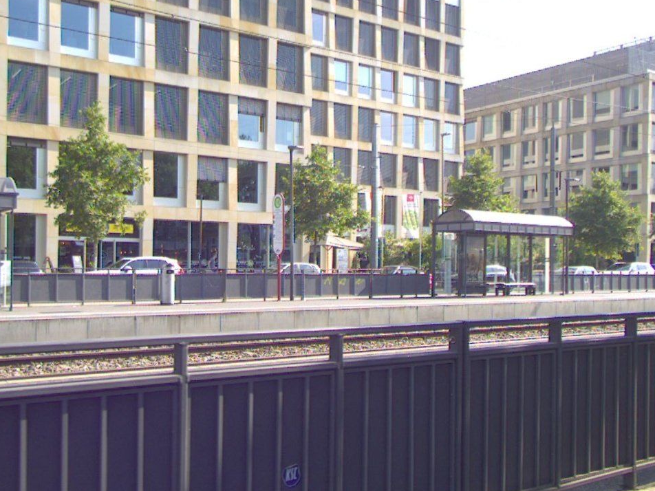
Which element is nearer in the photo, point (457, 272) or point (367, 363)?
point (367, 363)

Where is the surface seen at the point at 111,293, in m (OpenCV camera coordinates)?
(-5.77, 1.24, 17.43)

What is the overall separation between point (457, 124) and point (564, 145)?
14006mm

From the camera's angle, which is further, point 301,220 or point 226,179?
point 226,179

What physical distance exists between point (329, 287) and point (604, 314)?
783 centimetres

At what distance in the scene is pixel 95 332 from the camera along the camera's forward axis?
12750mm

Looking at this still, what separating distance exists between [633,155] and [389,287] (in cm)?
5488

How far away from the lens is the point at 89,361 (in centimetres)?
958

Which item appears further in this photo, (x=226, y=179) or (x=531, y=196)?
(x=531, y=196)

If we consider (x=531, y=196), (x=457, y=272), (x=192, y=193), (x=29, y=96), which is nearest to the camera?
(x=457, y=272)

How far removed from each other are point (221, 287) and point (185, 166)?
20416mm

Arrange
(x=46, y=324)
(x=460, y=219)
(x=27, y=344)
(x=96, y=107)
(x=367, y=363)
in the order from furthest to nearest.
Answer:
(x=96, y=107), (x=460, y=219), (x=46, y=324), (x=27, y=344), (x=367, y=363)

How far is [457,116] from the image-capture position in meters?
69.8

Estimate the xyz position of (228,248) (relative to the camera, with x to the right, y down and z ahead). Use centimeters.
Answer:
(-604, 19, 4045)

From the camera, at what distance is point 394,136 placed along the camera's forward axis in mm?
64450

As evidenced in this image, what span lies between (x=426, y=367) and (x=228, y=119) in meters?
35.1

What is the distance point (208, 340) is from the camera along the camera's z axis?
11802mm

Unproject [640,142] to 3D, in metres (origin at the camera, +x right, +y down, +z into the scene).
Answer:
(29.54, -9.44, 70.16)

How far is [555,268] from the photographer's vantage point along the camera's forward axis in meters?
30.0

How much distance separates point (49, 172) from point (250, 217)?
41.7 feet

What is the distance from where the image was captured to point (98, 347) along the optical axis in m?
10.5

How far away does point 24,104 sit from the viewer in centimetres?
3293

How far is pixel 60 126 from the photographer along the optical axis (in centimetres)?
3391
